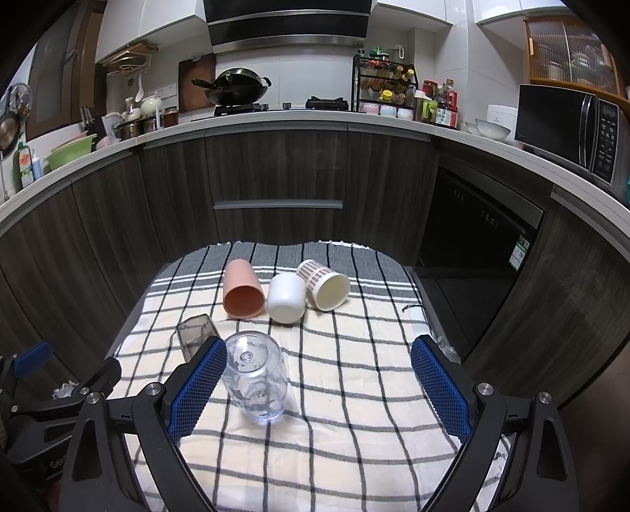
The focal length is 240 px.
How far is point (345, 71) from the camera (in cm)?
109.1
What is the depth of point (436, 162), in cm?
88.7
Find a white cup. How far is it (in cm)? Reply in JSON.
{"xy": [287, 288], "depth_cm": 39.6}
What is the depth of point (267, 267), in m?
0.542
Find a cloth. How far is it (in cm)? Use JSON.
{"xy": [359, 438], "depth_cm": 25.0}
